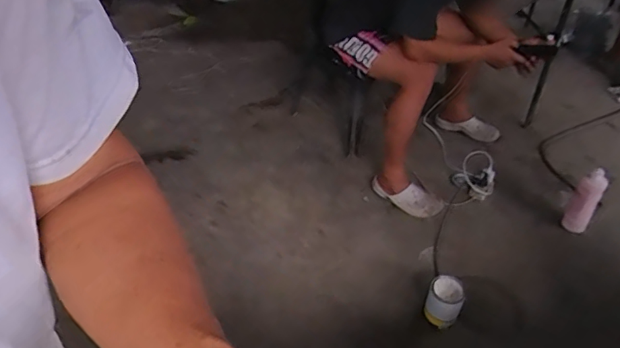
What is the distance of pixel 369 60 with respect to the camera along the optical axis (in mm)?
1713

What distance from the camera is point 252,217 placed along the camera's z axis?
5.984ft

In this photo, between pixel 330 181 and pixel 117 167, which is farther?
pixel 330 181

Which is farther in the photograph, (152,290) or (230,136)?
(230,136)

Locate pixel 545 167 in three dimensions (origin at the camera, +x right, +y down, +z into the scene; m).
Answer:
(0.948, -0.028, 2.097)

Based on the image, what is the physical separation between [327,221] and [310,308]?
1.177 ft

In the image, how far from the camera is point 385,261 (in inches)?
68.47

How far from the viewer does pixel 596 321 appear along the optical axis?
1.55 m

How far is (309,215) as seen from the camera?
1901 mm

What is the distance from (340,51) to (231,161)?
0.61 metres

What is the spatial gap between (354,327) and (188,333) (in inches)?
47.99

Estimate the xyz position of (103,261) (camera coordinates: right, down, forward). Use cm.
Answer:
(-12.2, 5.1, 30.6)

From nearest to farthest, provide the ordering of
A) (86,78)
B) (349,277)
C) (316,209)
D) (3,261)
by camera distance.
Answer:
(3,261)
(86,78)
(349,277)
(316,209)

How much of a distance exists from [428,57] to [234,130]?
0.87 m

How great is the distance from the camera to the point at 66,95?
296 mm

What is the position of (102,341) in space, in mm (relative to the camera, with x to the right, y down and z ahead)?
(-119, 96, 298)

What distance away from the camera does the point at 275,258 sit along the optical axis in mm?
1685

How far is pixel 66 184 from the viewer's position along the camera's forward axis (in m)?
0.34

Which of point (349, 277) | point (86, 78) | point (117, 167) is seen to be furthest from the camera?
point (349, 277)

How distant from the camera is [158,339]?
0.28 m

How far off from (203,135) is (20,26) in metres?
1.92

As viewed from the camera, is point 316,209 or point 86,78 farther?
point 316,209

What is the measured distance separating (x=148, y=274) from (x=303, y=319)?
127.3cm
